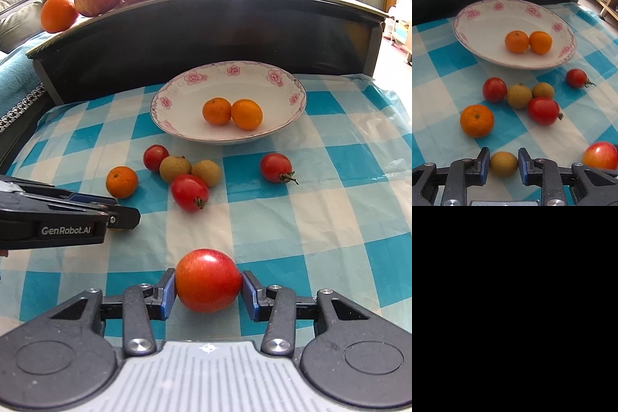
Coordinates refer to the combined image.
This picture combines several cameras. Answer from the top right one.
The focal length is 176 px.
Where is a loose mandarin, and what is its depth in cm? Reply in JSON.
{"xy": [477, 120], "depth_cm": 15.9}
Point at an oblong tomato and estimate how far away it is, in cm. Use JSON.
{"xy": [543, 110], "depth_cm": 18.0}
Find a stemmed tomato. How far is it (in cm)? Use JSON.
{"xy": [576, 78], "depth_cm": 21.6}
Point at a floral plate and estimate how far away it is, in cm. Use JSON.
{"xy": [482, 21], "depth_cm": 25.9}
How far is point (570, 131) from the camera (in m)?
0.197
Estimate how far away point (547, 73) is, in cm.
23.6
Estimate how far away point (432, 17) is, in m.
0.256
